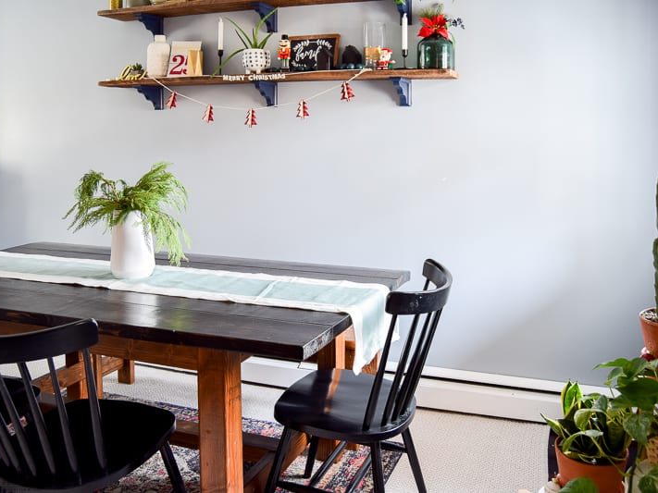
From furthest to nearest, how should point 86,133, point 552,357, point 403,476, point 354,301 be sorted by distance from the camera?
point 86,133, point 552,357, point 403,476, point 354,301

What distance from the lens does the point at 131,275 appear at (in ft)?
7.61

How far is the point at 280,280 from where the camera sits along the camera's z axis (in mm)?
2355

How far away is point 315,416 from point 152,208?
86 cm

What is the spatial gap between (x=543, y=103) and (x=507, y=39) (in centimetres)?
31

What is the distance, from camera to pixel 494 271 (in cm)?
310

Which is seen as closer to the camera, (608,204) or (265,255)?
(608,204)

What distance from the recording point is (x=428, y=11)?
116 inches

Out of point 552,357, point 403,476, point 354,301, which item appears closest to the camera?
point 354,301

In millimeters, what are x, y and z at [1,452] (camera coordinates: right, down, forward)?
(-778, 490, 1681)

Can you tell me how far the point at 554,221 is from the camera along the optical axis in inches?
117

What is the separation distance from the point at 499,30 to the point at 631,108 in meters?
0.62

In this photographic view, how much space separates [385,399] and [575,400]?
0.65 meters

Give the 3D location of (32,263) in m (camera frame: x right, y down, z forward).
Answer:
(-1.08, 0.06, 2.59)

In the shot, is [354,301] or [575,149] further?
[575,149]

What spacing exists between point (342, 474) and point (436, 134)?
1487 mm

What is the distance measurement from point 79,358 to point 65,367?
0.09 m

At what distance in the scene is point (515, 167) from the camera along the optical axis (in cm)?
302

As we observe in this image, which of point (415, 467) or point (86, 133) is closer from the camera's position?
point (415, 467)

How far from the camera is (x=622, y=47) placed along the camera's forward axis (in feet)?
9.19

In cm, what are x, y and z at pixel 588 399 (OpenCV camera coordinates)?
(56, 33, 155)

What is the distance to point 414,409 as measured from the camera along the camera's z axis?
6.77ft

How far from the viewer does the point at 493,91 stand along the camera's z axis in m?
3.01
